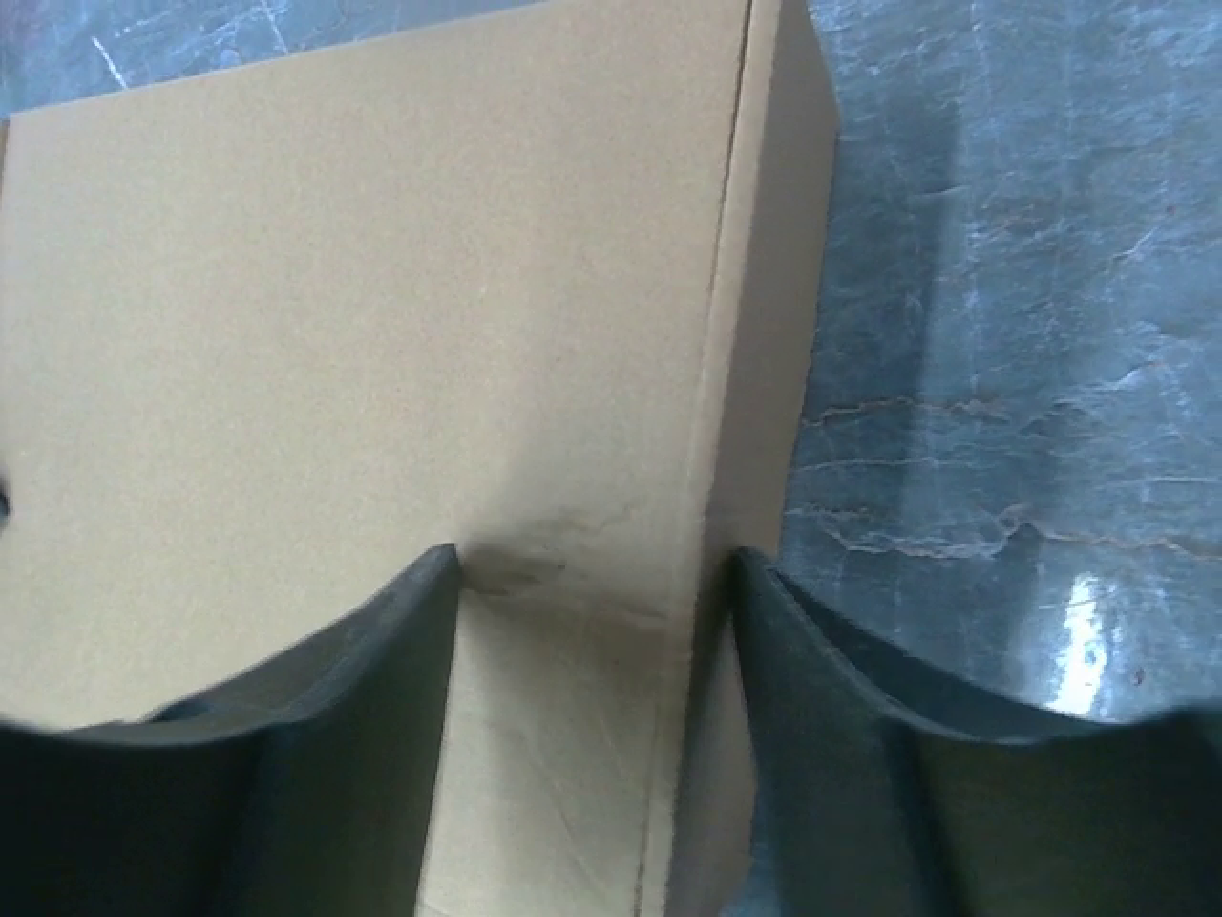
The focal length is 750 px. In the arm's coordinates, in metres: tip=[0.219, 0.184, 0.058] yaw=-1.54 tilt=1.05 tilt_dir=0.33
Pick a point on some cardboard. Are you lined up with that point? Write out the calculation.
Cardboard: at (367, 304)
Spot straight below the gripper: (598, 564)
Offset right in the picture ~ -0.046 m
Offset up in the picture ~ 0.055 m
Picture right, in the arm's axes = (cos(yaw), sin(yaw)) = (cos(-1.54), sin(-1.54)) = (0.031, -1.000)
Picture up, in the arm's axes = (-sin(yaw), cos(yaw)) = (1.000, 0.031)
Move = offset right * picture right + offset up * picture up = -0.046 * (0.031, -1.000) + 0.055 * (1.000, 0.031) = (0.054, 0.048) m
Target = tip + move = (0.219, 0.184) + (0.054, 0.048) = (0.273, 0.232) m
Length of the move = sqrt(0.054**2 + 0.048**2) = 0.072 m
Lined up (within 0.02 m)? 0.072 >= 0.02, so no
